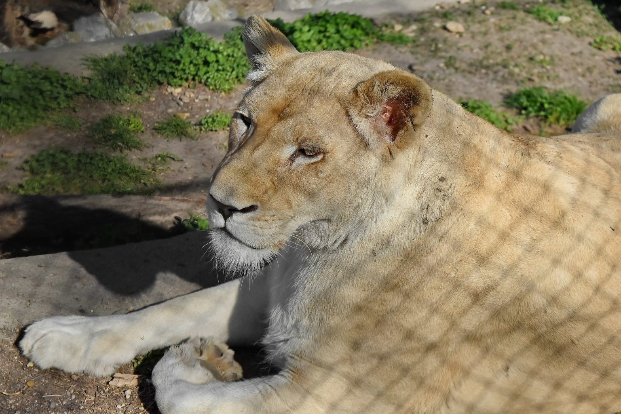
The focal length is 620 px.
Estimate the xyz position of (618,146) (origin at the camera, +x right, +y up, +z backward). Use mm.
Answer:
(1725, 336, -3494)

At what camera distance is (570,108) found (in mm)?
6598

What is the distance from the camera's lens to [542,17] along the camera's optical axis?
8461mm

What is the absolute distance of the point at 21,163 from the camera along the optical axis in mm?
5121

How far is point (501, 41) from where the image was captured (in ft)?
25.9

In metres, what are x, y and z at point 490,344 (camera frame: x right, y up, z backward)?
(0.84, -0.64, -2.92)

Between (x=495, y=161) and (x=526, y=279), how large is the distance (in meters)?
0.54

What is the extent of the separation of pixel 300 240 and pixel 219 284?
4.57ft

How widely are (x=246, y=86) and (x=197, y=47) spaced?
0.73 meters

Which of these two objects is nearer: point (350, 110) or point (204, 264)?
point (350, 110)

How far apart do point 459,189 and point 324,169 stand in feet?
2.02

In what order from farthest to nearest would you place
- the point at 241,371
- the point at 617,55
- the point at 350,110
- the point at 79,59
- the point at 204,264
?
1. the point at 617,55
2. the point at 79,59
3. the point at 204,264
4. the point at 241,371
5. the point at 350,110

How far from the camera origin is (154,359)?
3.58 m

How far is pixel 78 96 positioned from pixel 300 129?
413 cm

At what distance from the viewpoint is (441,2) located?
345 inches

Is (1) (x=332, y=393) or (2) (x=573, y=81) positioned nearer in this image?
(1) (x=332, y=393)

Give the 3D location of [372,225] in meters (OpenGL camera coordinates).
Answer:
(0.28, -0.08, -2.76)

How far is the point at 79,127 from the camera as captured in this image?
5.69 m

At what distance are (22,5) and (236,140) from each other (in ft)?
17.1

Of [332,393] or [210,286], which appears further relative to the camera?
[210,286]

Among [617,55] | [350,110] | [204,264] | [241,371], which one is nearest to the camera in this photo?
[350,110]

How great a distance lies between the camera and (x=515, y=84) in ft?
23.3

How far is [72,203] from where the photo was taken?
15.5 ft
